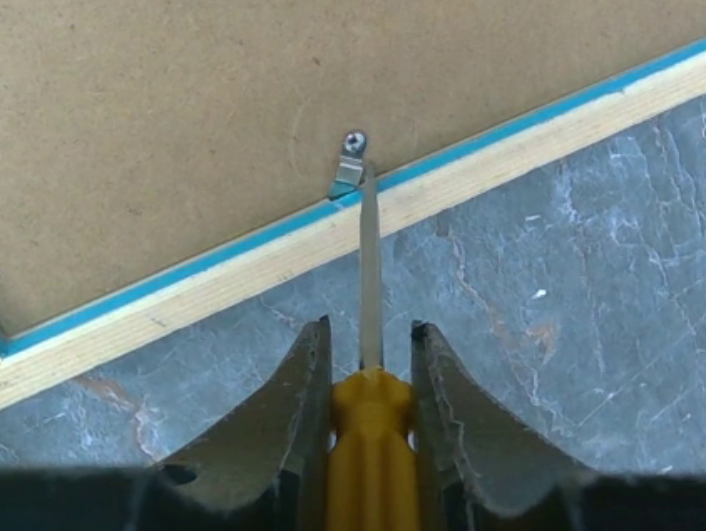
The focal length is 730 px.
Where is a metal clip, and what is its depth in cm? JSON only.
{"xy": [353, 144], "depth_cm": 21.5}
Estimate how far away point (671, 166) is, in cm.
27.1
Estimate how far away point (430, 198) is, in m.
0.23
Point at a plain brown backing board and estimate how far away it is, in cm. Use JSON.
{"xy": [102, 32], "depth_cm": 17.8}
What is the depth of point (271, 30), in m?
0.19
